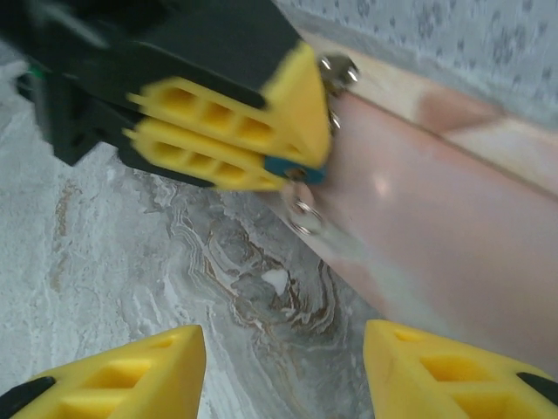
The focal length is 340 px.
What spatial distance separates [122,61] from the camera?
9.0 centimetres

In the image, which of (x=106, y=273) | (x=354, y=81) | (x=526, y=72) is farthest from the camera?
(x=526, y=72)

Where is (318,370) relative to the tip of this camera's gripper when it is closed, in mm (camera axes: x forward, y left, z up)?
(119, -23, -66)

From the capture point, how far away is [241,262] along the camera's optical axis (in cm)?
26.6

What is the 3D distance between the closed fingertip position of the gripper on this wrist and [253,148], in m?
0.060

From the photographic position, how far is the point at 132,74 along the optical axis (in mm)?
93

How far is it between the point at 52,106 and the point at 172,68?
50mm

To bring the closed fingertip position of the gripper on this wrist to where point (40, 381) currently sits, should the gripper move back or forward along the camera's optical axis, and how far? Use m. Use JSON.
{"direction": "back", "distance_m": 0.030}

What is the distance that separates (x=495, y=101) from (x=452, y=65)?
9.5 cm

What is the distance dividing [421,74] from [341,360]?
0.394 meters

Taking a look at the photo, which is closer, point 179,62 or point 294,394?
point 179,62

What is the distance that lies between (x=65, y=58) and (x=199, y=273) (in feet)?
0.625

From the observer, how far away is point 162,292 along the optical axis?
9.82 inches

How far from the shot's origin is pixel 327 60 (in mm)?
140

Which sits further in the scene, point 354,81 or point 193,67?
point 354,81

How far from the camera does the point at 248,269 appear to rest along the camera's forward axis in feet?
0.858

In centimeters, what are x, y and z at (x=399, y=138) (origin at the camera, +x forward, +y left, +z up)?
(12.7, -4.5, 2.6)

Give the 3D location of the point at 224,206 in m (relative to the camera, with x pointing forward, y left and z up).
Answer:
(0.304, 0.050, 0.002)

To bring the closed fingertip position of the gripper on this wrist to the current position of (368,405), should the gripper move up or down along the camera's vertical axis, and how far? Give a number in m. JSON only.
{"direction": "down", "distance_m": 0.080}

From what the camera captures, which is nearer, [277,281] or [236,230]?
[277,281]

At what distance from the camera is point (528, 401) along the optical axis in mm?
55

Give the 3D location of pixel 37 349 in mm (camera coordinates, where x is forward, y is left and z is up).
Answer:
(222, 161, -93)

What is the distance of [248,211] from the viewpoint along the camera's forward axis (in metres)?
0.300

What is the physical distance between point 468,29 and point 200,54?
502 millimetres

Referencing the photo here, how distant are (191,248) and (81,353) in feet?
0.332

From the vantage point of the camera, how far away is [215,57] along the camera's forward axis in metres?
0.091

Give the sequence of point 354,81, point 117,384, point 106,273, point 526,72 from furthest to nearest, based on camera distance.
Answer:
point 526,72 → point 106,273 → point 354,81 → point 117,384
